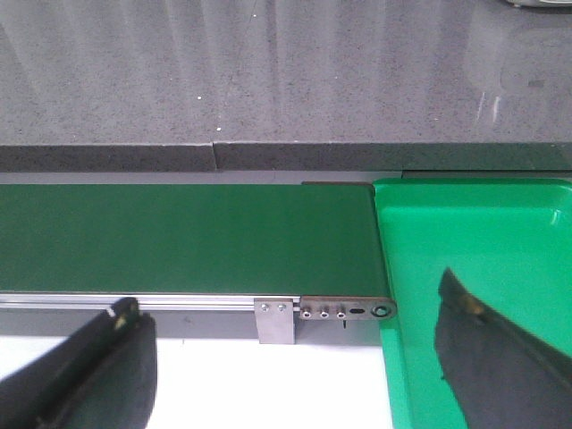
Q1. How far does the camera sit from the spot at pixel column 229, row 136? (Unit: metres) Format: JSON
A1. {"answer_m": 0.514}

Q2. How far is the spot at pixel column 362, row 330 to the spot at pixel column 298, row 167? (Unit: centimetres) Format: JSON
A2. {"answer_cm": 20.1}

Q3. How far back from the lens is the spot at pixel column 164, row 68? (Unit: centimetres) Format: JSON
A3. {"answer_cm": 66.1}

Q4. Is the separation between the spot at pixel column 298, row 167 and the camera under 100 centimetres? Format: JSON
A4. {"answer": true}

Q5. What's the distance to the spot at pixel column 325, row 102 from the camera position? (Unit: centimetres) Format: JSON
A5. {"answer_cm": 56.8}

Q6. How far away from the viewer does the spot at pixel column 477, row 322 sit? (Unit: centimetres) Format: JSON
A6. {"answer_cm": 9.3}

